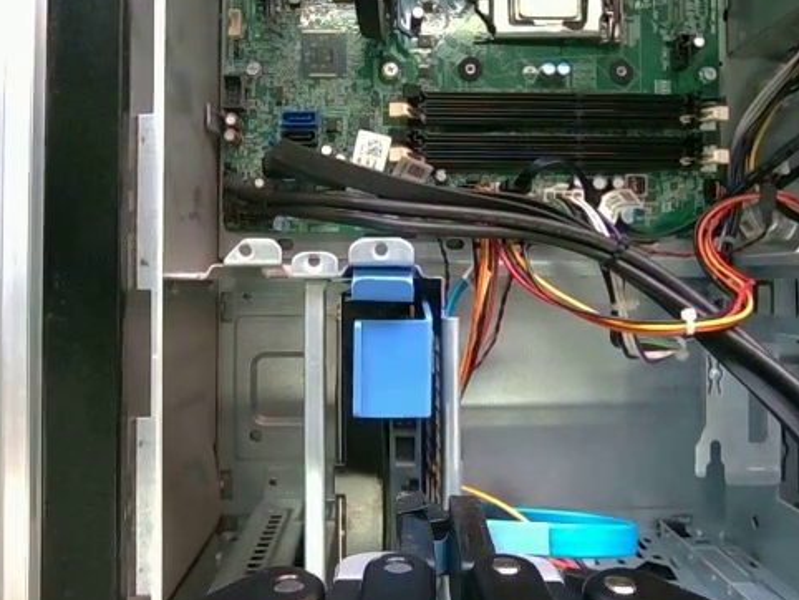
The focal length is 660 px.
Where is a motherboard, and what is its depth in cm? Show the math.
Position in the image: (446, 19)
Endpoints: (224, 43), (718, 43)
Size in the image = 718 − 224 = 494 px
Real size ≈ 24.6 cm
Depth = focal length × real size ÷ size in the image = 660 × 24.6 ÷ 494 = 32.9 cm
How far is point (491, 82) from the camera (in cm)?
32.1
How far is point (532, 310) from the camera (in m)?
0.337
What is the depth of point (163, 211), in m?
0.167
